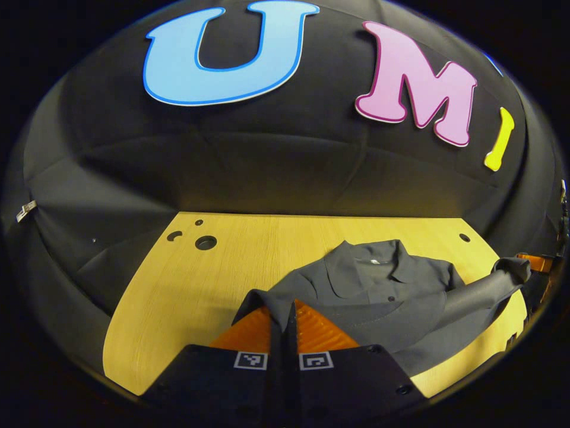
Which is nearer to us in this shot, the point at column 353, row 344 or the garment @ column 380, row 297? Going with the point at column 353, row 344.
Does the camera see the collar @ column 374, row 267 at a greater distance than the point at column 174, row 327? Yes
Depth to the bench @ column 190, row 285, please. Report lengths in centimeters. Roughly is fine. Around 30 centimeters.
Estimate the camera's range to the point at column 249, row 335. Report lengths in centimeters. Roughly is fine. 9 centimeters, roughly.
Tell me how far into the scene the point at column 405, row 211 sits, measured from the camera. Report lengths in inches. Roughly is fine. Roughly 19 inches from the viewpoint.
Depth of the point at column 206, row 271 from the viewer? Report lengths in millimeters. The point at column 206, row 271 sits about 333 millimeters away.
